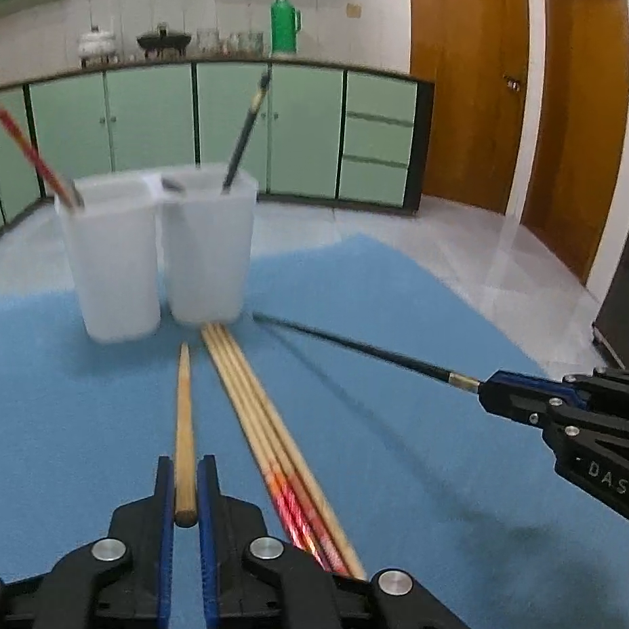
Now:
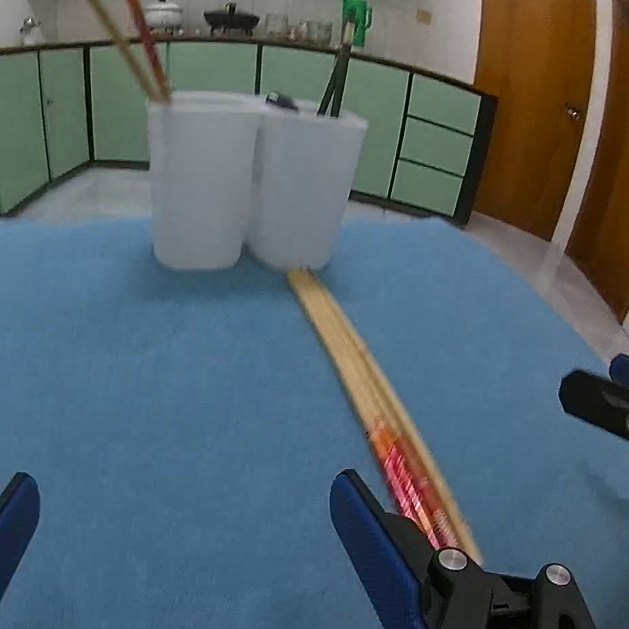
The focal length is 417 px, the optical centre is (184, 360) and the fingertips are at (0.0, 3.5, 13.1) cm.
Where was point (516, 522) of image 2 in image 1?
[405, 538]
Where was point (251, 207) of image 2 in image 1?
[162, 279]
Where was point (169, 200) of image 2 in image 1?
[91, 284]
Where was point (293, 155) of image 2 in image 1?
[193, 232]
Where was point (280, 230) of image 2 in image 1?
[192, 295]
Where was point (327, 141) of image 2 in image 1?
[220, 216]
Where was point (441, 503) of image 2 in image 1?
[327, 530]
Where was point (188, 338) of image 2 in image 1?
[114, 407]
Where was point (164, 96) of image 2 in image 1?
[72, 201]
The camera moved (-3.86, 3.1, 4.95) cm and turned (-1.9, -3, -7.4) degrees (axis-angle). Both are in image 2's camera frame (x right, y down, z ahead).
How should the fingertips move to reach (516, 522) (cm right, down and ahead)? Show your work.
Same point in image 1: (405, 538)
Lens distortion: too large to triangulate
Estimated depth ≈ 14.3 cm
Right of the camera ≈ 16.2 cm
Down from the camera ≈ 7.9 cm
From the fingertips = (right, down, depth) - fingertips = (16.2, 7.9, 14.3) - (0.0, 3.5, 13.1) = (16.2, 4.4, 1.2) cm
Is that point where the fingertips would close? no
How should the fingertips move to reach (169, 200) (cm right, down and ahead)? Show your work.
Same point in image 1: (91, 284)
Lens distortion: too large to triangulate
Estimated depth ≈ 25.9 cm
Right of the camera ≈ -1.0 cm
Down from the camera ≈ -10.5 cm
From the fingertips = (right, down, depth) - fingertips = (-1.0, -10.5, 25.9) - (0.0, 3.5, 13.1) = (-1.0, -14.0, 12.8) cm
Is that point where the fingertips would close? no
